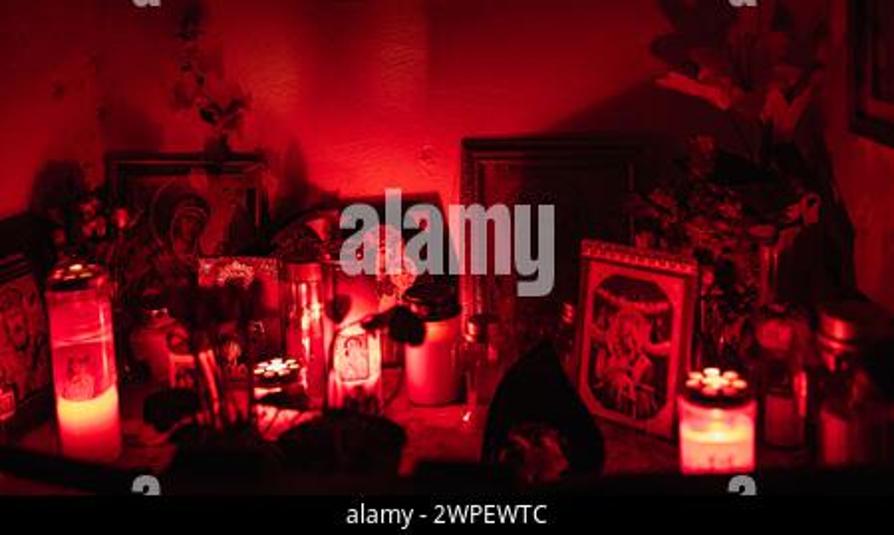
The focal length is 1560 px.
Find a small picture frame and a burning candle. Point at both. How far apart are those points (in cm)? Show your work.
Small picture frame: pixel (634, 333), depth: about 165.5 cm
Burning candle: pixel (84, 362), depth: about 163.7 cm
Difference across the image: about 57.9 cm
Depth difference = 165.5 - 163.7 = 1.8 cm
Distance = sqrt(difference across the image^2 + depth difference^2) = sqrt(57.9^2 + 1.8^2) = 57.9 cm
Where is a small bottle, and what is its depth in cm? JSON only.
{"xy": [783, 374], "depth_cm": 161.2}
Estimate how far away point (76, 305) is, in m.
1.635
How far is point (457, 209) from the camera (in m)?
1.809
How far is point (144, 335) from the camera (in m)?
1.769
